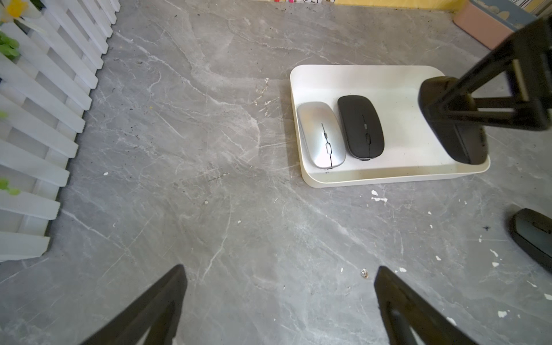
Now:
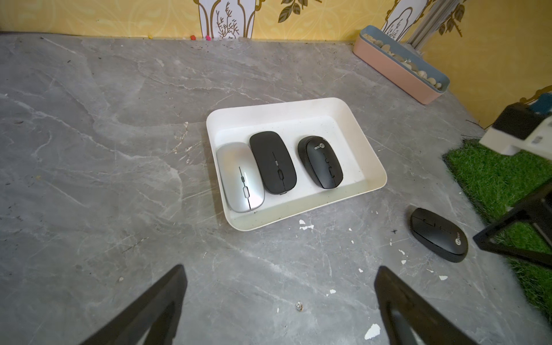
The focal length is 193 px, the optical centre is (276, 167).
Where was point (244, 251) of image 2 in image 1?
[312, 206]
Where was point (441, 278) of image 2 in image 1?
[546, 296]
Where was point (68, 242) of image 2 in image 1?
[169, 163]
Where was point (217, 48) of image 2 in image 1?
[300, 10]
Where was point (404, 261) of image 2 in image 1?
[496, 264]
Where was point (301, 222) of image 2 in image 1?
[373, 192]
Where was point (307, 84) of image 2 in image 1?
[393, 53]
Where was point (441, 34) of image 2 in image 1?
out of view
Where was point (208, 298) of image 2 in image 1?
[276, 239]
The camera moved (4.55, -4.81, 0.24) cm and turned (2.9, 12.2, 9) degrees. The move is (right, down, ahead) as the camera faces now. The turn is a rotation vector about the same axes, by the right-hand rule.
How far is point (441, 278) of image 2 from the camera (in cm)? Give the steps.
Match in image 1: (546, 296)
Lens distortion: small, but non-square pixels can throw off triangulation
Depth by eye ≈ 30.5 cm
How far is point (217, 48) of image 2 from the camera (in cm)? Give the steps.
Match in image 1: (300, 10)
Lens distortion: small, but non-square pixels can throw off triangulation
Depth by eye ≈ 43.6 cm
